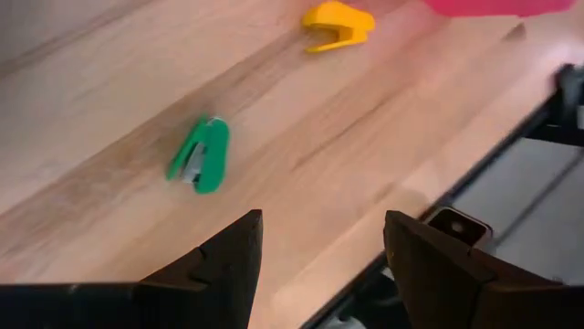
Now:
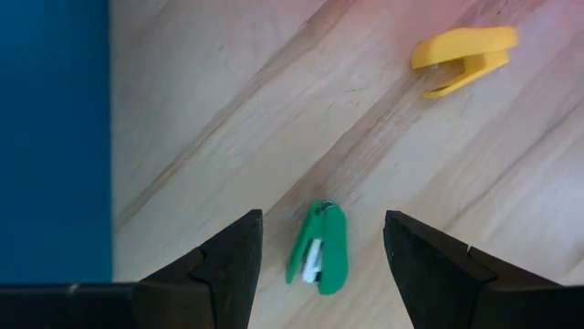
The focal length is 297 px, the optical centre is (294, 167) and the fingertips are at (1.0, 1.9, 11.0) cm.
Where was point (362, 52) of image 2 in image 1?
out of view
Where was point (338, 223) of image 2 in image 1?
[221, 135]
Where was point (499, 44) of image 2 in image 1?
[363, 25]
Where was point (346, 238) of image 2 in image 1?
[227, 148]
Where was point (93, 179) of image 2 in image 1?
out of view
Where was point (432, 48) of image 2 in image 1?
[319, 12]
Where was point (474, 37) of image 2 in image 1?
[348, 12]
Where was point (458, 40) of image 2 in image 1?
[338, 11]
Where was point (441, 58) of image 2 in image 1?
[324, 21]
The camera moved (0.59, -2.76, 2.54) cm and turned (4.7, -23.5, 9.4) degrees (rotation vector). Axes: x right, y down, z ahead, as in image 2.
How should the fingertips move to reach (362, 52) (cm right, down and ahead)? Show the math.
Match in image 1: out of view, so can't triangulate
Depth ≈ 13.3 cm
Right of the camera = (x − centre x) × depth ÷ focal length = (362 − 294) × 13.3 ÷ 297 = 3.0 cm
Down from the camera = (y − centre y) × depth ÷ focal length = (52 − 167) × 13.3 ÷ 297 = -5.1 cm
From the fingertips = (right, down, depth) − fingertips = (3.0, -5.1, 13.3) − (1.0, 1.9, 11.0) = (2.0, -7.0, 2.3) cm
Would closing now pinch that exact spot? no
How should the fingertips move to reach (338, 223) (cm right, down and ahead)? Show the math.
Match in image 1: (221, 135)
Lens distortion: small
Without the rotation = (221, 135) rotated by (-4.7, 23.5, -9.4) degrees = (342, 162)
Disparity in y = 162 − 223 = -61 px
Pixels from centre = 162 − 167 = -5 px
Depth = (focal length × move down − pixels from centre × move ahead) ÷ disparity = (297 × (-2.76) − (-5) × 2.54) ÷ (-61) = (-819.72 − (-12.7)) ÷ (-61) = -807.02 ÷ (-61) = 13.2 cm
Right of the camera = (x − centre x) × depth ÷ focal length = (338 − 294) × 13.2 ÷ 297 = 2.0 cm
Down from the camera = (y − centre y) × depth ÷ focal length = (223 − 167) × 13.2 ÷ 297 = 2.5 cm
From the fingertips = (right, down, depth) − fingertips = (2.0, 2.5, 13.2) − (1.0, 1.9, 11.0) = (1.0, 0.6, 2.2) cm
Would closing now pinch that exact spot? no
